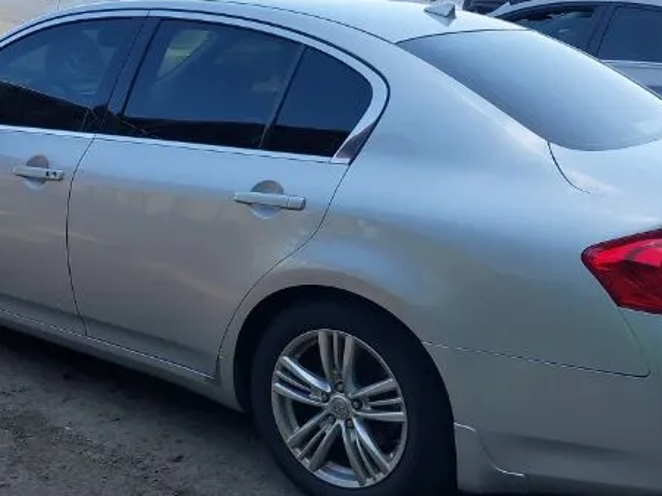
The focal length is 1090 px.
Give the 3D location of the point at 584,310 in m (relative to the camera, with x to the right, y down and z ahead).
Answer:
(0.68, 0.17, 2.96)

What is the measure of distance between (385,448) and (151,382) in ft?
4.73

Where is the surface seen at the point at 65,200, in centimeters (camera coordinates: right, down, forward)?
(-101, -18, 412)

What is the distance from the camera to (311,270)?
11.2ft

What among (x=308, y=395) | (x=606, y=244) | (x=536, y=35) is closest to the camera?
(x=606, y=244)

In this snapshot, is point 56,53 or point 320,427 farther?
point 56,53

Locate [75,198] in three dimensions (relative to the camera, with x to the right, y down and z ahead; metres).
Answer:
(-0.96, -0.18, 4.09)

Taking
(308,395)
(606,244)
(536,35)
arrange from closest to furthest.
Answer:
(606,244), (308,395), (536,35)

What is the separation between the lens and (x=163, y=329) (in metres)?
3.92

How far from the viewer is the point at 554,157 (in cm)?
327

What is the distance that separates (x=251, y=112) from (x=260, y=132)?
0.10 metres

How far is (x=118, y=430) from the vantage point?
4.13 meters

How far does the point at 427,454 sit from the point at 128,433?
52.5 inches

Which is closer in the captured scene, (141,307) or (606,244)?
(606,244)

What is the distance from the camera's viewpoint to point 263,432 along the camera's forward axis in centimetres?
372

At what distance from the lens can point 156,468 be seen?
12.6 feet

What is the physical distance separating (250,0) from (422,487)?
1.91 meters

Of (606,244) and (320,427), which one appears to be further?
(320,427)

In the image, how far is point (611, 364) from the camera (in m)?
2.95

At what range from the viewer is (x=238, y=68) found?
389cm

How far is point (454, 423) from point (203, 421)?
134 cm

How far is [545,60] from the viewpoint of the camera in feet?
13.1

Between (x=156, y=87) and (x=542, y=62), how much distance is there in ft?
4.64
